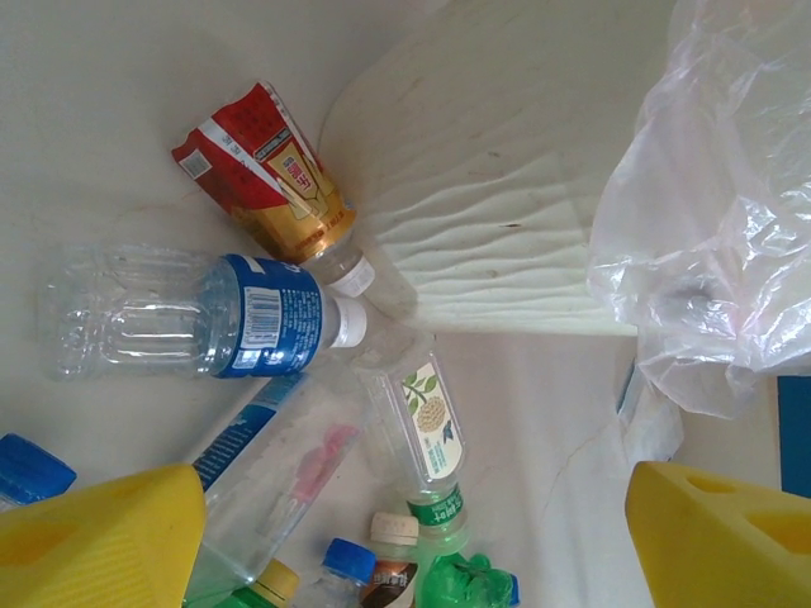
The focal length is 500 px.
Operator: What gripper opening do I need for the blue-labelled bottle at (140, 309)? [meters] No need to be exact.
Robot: ~0.06 meters
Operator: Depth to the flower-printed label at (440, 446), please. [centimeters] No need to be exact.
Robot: ~32 centimeters
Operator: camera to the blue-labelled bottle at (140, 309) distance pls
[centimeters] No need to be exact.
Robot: ~21 centimeters
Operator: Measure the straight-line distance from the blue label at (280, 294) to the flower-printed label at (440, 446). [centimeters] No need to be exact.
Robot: ~15 centimeters
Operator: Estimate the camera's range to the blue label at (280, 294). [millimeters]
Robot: ~249 millimeters
